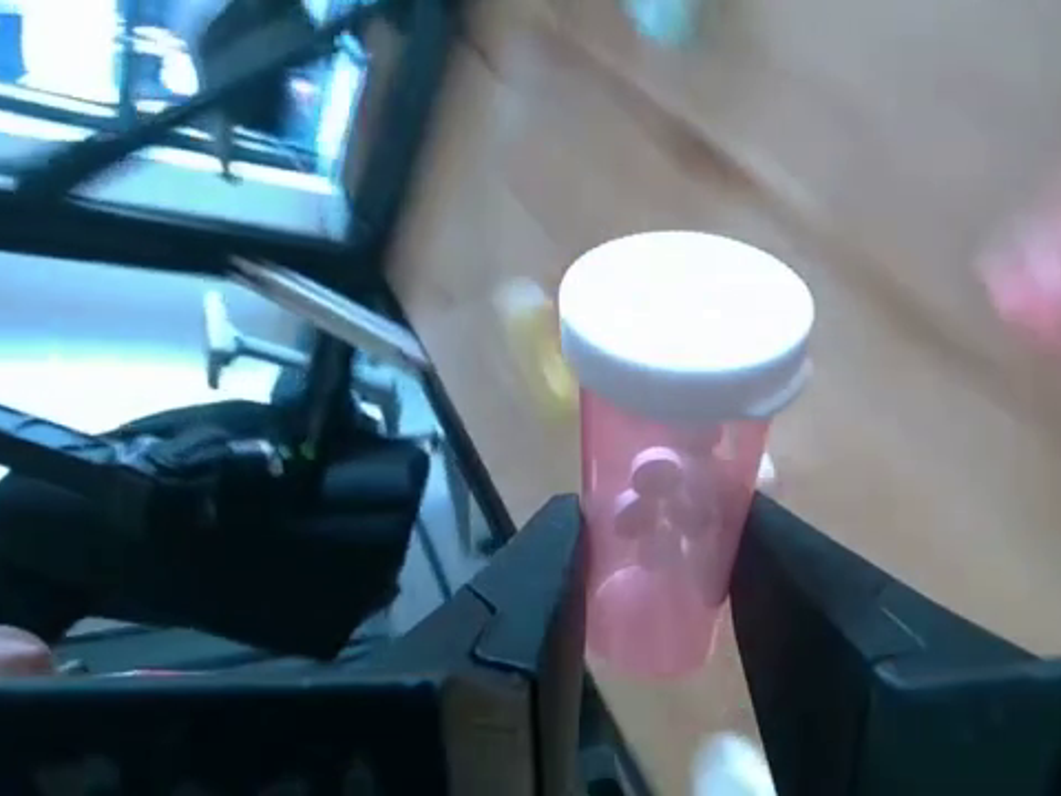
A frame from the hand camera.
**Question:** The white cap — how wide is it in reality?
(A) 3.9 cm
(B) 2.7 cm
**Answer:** B

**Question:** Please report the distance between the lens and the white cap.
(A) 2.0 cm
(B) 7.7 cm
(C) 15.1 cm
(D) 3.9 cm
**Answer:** B

